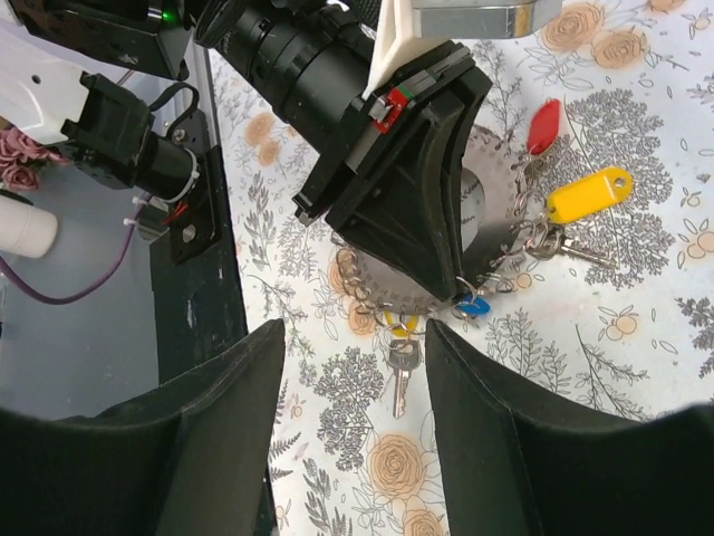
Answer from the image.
<question>Want the small yellow key at [600, 190] farther from the image centre? Push it from which side, left or right?</question>
<answer>left</answer>
<question>Would it be false to say the small yellow key at [600, 190] is to the left of the blue tag at [474, 307] from the camera's view?</question>
<answer>yes</answer>
<question>If a loop walks image rows from top to bottom, which of the red key at [547, 120] or the blue tag at [474, 307] does it hit last?</question>
<answer>the blue tag</answer>
